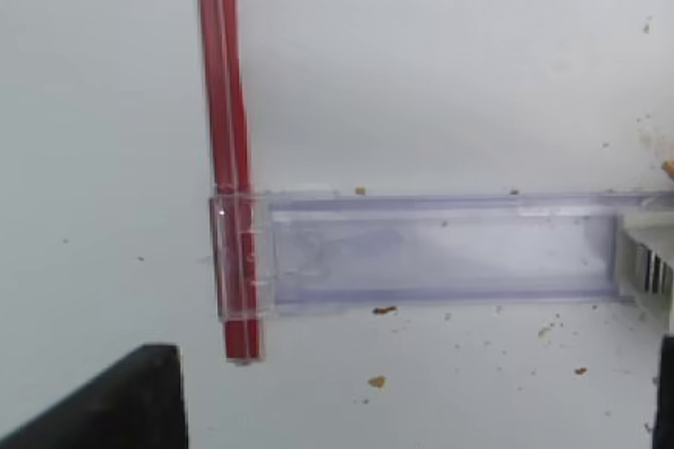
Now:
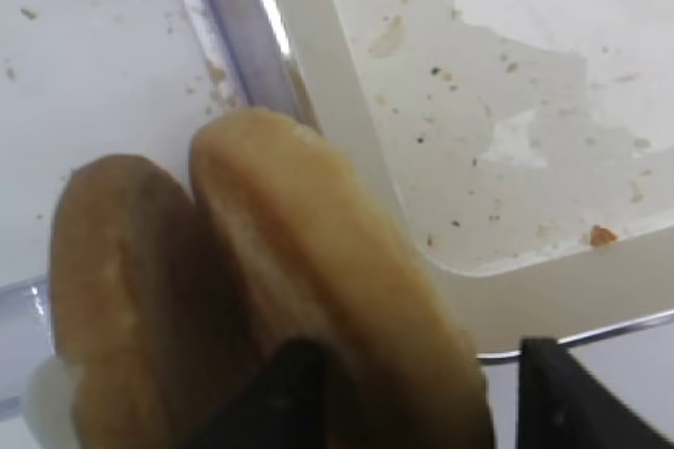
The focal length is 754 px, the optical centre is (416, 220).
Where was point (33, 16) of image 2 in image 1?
out of view
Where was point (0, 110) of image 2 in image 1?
[617, 54]
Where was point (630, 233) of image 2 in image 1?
out of view
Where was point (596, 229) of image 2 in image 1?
out of view
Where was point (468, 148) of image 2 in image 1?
out of view
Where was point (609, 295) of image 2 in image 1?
out of view
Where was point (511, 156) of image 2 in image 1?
out of view
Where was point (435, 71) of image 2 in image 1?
out of view
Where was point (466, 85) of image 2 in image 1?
out of view
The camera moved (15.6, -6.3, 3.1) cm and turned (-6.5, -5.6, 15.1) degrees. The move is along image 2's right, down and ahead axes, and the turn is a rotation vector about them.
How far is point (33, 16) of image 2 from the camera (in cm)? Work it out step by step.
Match in image 1: out of view, so can't triangulate
Depth by eye ≈ 16.7 cm
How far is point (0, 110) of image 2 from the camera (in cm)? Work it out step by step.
Match in image 1: (617, 54)
Lens distortion: small
Corrected for the turn = (617, 54) rotated by (6.5, 5.6, -15.1) degrees = (641, -104)
Disparity in x = 641 - 0 = 641 px
Pixels from centre = 641 - 416 = 225 px
Depth = (focal length × move right - pixels from centre × move ahead) / disparity = (754 × 15.6 - 225 × 3.1) / 641 = (11762.4 - 697.5) / 641 = 11064.9 / 641 = 17.3 cm
